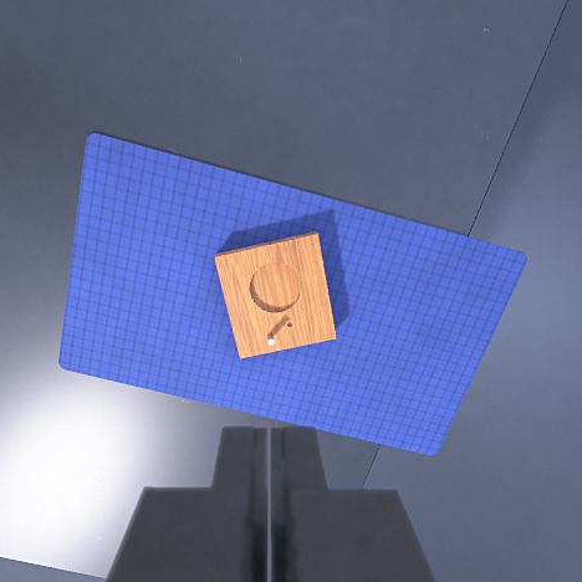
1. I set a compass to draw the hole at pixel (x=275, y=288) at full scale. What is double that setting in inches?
around 2 inches
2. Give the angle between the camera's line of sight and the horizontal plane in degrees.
around 76°
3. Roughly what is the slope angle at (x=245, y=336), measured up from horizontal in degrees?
around 0°
